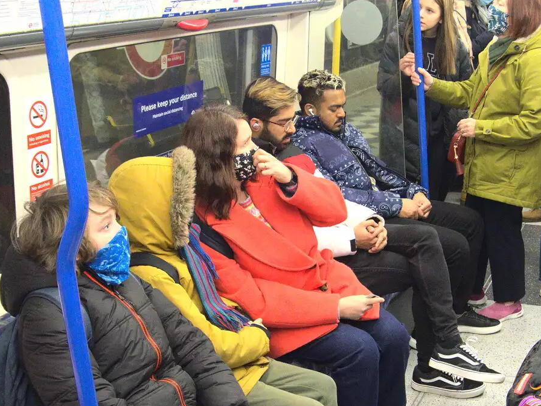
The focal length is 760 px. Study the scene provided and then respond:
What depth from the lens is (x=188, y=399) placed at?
7.84 ft

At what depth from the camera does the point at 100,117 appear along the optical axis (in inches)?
137

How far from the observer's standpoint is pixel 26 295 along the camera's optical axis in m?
2.15

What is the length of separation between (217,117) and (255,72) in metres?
1.80

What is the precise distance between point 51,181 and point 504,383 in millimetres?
2401

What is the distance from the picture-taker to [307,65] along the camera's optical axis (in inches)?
194

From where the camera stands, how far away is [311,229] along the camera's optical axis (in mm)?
3258

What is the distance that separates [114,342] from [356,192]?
197cm

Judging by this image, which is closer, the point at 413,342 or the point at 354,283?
the point at 354,283

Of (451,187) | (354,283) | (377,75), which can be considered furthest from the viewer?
(451,187)

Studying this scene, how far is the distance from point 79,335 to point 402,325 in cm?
176

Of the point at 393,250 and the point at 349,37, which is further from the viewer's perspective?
the point at 349,37

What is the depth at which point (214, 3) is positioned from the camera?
3.78 metres

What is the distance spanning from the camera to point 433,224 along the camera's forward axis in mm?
4290

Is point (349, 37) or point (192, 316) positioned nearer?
point (192, 316)

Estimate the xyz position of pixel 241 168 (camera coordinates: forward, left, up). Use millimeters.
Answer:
(2996, 113, 134)

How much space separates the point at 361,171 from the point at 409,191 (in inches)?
15.8

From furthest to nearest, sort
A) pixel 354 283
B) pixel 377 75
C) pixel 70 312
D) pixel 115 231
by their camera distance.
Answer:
1. pixel 377 75
2. pixel 354 283
3. pixel 115 231
4. pixel 70 312

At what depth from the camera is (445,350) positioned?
3695 millimetres

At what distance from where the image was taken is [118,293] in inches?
91.9

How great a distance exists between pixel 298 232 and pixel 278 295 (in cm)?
37

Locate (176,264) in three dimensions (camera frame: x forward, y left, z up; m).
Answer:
(2.72, 0.34, -0.22)

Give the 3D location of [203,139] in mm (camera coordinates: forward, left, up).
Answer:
(2909, 254, 240)
